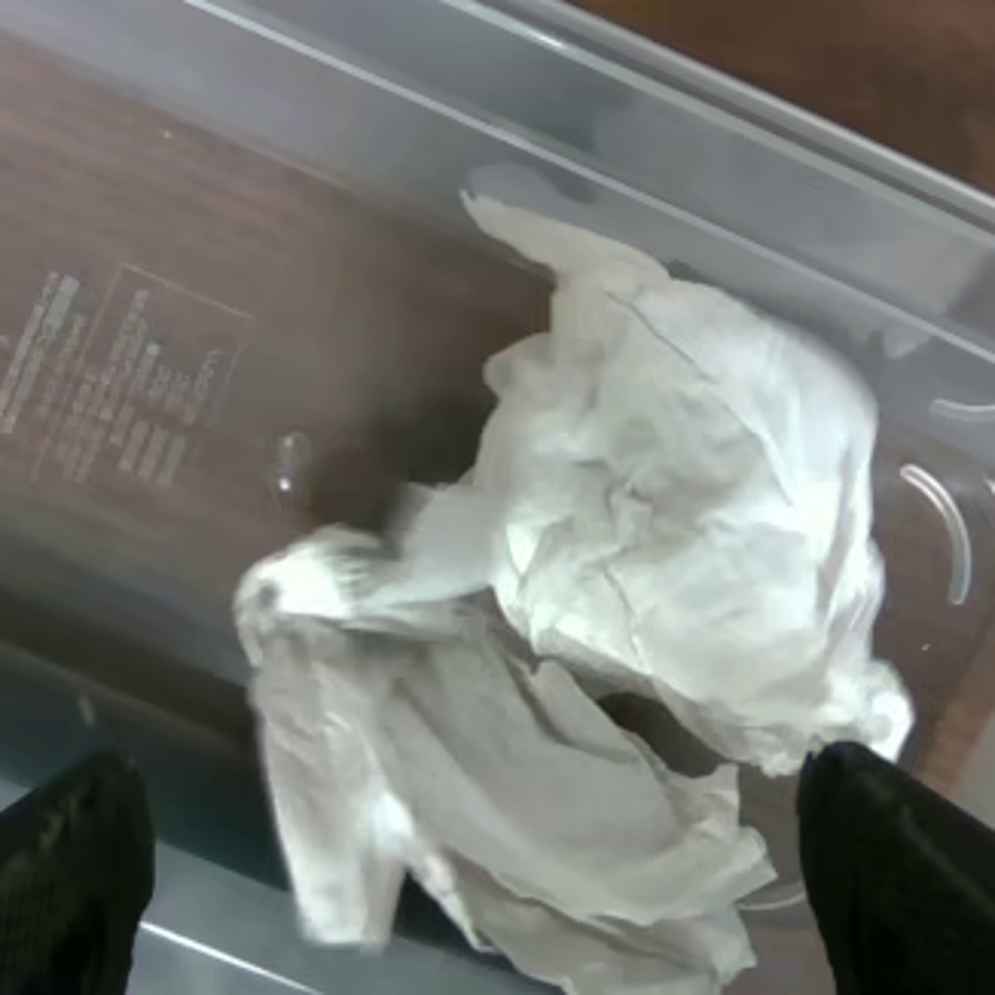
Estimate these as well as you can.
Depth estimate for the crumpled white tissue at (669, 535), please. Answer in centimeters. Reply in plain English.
That's 16.4 cm.
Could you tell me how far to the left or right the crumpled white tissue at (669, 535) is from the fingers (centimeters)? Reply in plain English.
3.4 cm to the right.
